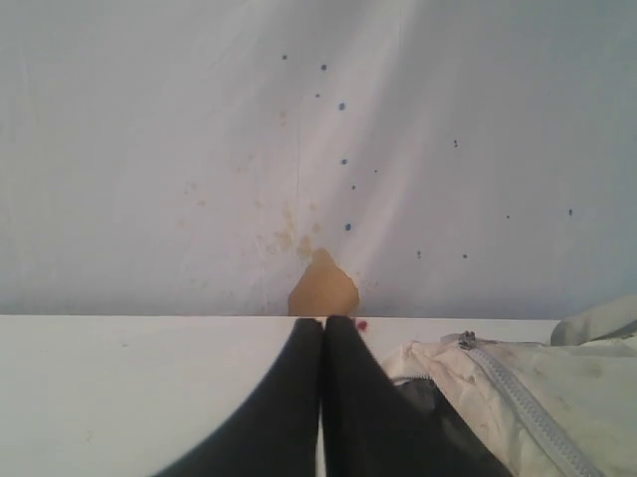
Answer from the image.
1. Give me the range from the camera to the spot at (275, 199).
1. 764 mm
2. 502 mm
1.
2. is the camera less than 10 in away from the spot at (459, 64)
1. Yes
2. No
2.
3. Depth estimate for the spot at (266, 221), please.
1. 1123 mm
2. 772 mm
2.
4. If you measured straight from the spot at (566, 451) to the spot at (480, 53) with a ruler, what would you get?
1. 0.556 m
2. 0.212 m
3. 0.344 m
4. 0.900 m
1.
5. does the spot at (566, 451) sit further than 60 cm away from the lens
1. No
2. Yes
1.
